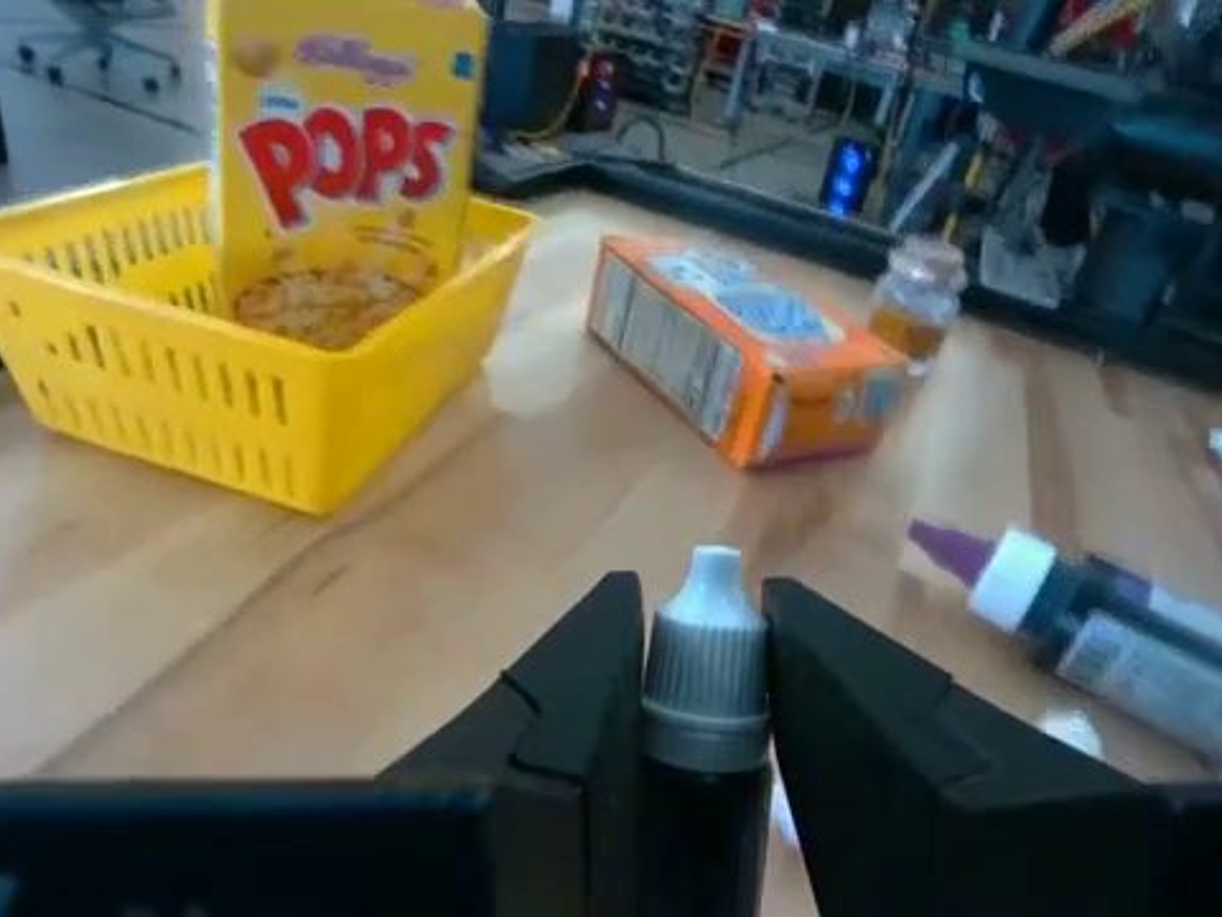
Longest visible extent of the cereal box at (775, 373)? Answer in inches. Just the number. 5.3
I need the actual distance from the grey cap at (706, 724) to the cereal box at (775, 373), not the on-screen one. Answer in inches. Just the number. 7.8
